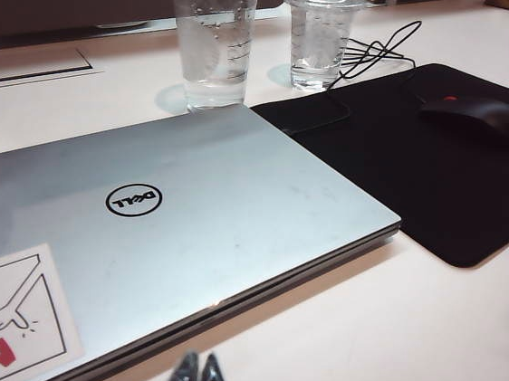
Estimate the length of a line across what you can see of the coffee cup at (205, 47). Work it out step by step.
True size ≈ 7.4 cm
Edge pixels: (178, 47), (249, 47)
Size in pixels = 249 - 178 = 71 px
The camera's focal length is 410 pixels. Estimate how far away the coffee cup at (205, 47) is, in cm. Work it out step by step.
Distance from the camera = focal length × true size / size in pixels = 410 × 7.4 / 71 = 42.7 cm
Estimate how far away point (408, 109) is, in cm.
49.7
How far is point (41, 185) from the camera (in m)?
0.321
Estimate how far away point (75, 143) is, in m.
0.376
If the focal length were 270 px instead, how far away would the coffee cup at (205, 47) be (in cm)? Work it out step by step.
Distance from the camera = focal length × true size / size in pixels = 270 × 7.4 / 71 = 28.1 cm
